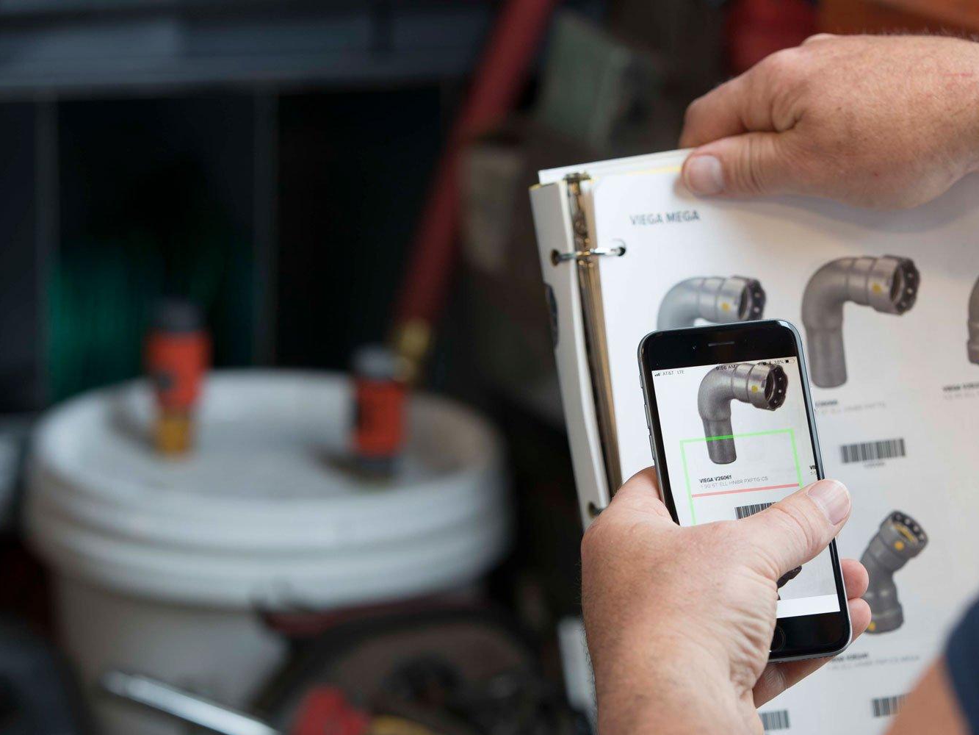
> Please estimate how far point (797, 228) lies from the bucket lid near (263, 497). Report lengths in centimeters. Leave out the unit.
58.3
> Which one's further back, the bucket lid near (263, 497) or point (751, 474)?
bucket lid near (263, 497)
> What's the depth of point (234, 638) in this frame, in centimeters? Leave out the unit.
124.9
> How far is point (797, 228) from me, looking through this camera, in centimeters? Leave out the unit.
78.4
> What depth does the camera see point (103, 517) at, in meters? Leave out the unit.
1.200
